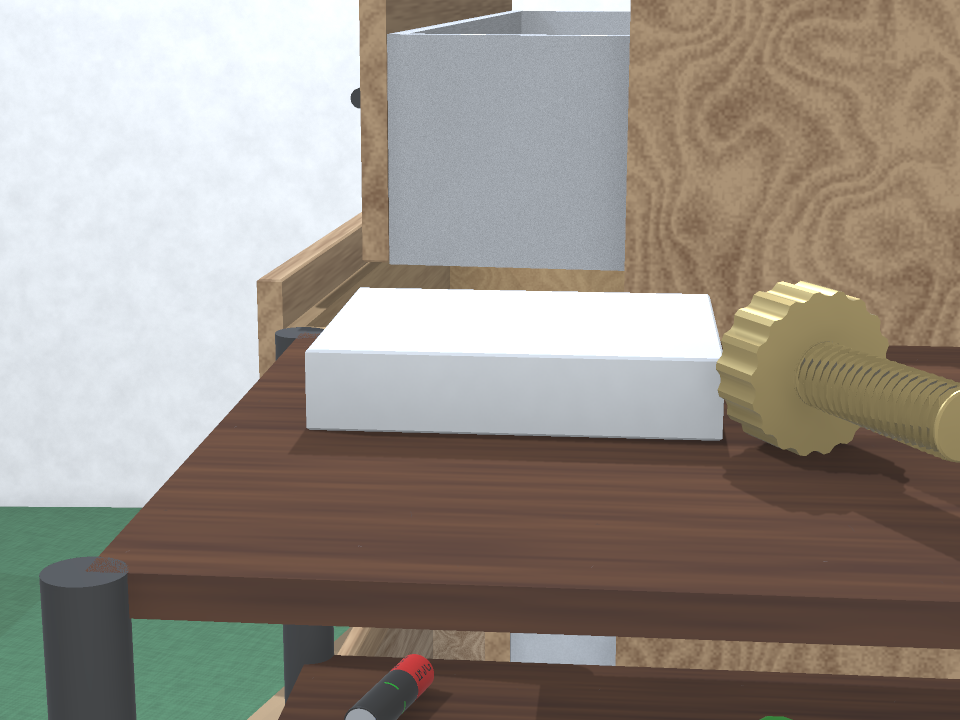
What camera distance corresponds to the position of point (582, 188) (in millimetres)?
732

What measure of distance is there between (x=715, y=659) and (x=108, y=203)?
10.774 ft

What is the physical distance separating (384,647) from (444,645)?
169 millimetres

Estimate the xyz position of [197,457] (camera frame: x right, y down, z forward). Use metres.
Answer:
(-0.080, 0.028, 0.471)

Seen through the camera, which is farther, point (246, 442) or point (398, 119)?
point (398, 119)

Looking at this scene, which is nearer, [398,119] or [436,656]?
[398,119]

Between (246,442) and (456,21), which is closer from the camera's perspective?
(246,442)

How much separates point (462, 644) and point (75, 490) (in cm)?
294.1

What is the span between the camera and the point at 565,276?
116.8cm

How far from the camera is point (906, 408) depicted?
423 millimetres

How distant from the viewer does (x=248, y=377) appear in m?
3.949

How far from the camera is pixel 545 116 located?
2.385ft

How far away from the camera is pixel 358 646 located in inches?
40.38

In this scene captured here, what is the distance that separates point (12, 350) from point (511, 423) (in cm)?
362.7

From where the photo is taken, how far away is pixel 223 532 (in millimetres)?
408

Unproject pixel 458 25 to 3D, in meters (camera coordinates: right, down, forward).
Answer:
(-0.011, -0.176, 0.870)

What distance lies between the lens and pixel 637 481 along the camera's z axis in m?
0.450
